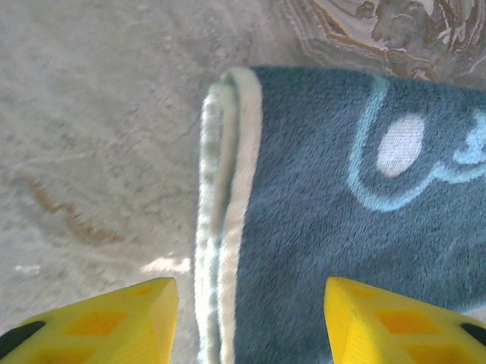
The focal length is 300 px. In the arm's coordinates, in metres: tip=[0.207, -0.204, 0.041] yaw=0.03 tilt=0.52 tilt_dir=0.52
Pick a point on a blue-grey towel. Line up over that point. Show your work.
Blue-grey towel: pixel (342, 228)
Going straight down, the gripper lands at: (230, 270)
Error right in the image: about 0.048 m
Error up in the image: about 0.009 m
Image right, in the arm's axes = (cos(yaw), sin(yaw)) = (cos(0.03), sin(0.03)) = (1.000, 0.030)
Image up, in the arm's axes = (-sin(yaw), cos(yaw)) = (-0.030, 1.000)
Move = error right * image right + error up * image up = 0.048 * (1.000, 0.030) + 0.009 * (-0.030, 1.000) = (0.048, 0.010) m
Goal = tip + move = (0.207, -0.204) + (0.048, 0.010) = (0.255, -0.194) m
Distance to move = sqrt(0.048^2 + 0.010^2) = 0.049 m
Lined up already (within 0.02 m)? 0.049 >= 0.02, so no
